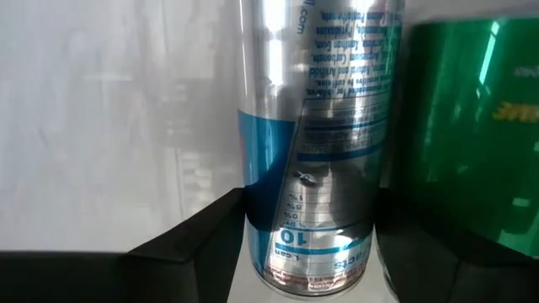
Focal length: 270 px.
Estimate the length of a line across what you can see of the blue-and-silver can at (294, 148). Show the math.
Real size ≈ 4.5 cm
Edges: (242, 148), (381, 148)
Size in the image = 381 − 242 = 139 px
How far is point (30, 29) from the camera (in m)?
0.099
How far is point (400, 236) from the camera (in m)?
0.078
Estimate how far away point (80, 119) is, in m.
0.113
